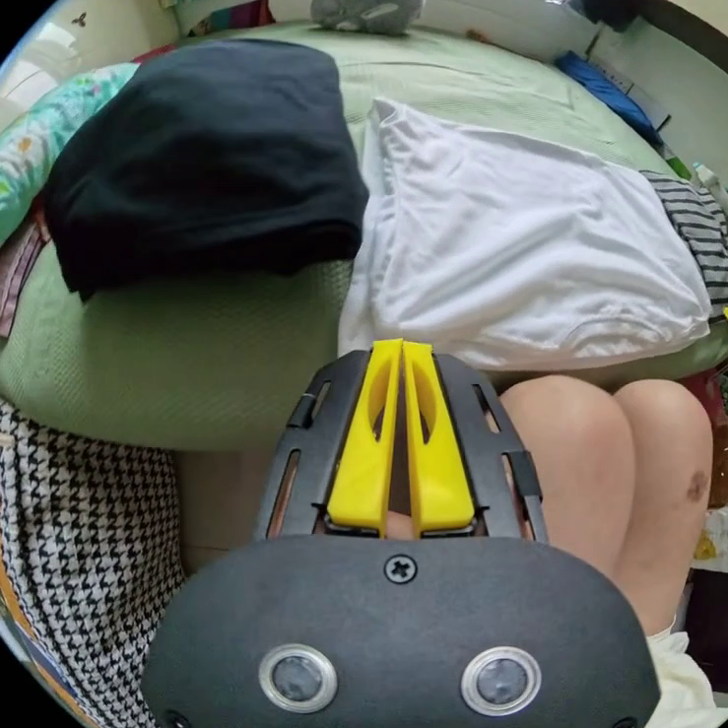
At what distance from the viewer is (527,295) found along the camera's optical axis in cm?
21.6

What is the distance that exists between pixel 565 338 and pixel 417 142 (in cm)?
26.8

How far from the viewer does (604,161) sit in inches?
12.32

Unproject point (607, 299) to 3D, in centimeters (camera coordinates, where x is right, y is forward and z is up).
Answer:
(26.6, 22.3, 7.2)

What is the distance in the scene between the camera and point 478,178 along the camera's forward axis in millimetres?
254

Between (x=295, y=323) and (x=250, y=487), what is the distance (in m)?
0.509

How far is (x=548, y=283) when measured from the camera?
220 mm

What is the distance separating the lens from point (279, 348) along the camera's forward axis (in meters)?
0.223

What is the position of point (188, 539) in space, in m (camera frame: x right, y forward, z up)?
(-0.448, 0.529, -0.423)

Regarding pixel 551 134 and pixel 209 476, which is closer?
pixel 551 134

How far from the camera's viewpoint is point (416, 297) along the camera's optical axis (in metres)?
0.206

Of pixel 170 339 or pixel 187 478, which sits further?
pixel 187 478

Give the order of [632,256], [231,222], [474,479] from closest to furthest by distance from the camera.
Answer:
1. [474,479]
2. [231,222]
3. [632,256]

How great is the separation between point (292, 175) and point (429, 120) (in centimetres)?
25.5

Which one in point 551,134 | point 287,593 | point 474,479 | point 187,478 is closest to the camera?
point 287,593

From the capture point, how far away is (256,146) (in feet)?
0.529

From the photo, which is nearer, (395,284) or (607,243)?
(395,284)

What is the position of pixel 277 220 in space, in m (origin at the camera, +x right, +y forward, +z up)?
(-0.060, 0.166, 0.094)

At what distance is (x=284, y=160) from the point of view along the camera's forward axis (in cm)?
16.8

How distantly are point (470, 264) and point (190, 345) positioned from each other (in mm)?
251

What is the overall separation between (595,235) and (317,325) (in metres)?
0.352

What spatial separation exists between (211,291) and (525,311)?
278 mm

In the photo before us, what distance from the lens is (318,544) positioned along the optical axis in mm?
52
